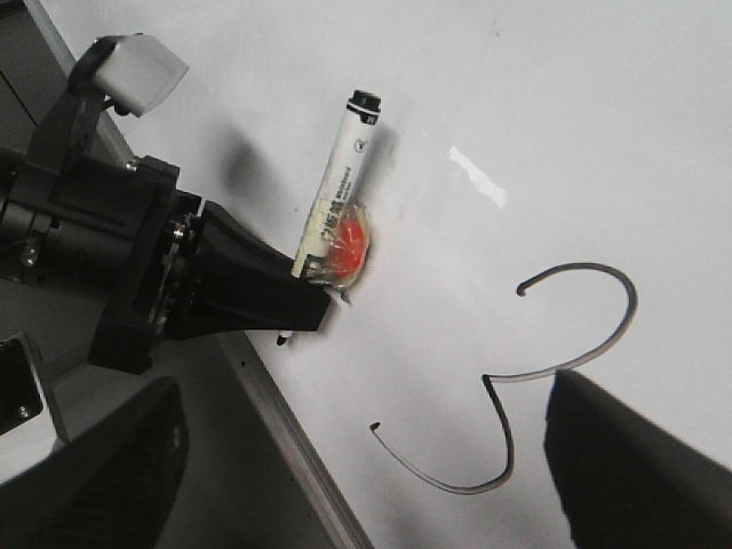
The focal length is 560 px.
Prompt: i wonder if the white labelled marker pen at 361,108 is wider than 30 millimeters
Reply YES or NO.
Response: NO

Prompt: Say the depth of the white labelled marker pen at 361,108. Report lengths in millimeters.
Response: The camera is 251 millimeters from the white labelled marker pen at 361,108.

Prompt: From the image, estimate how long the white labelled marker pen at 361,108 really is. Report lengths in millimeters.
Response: 92 millimeters end to end.

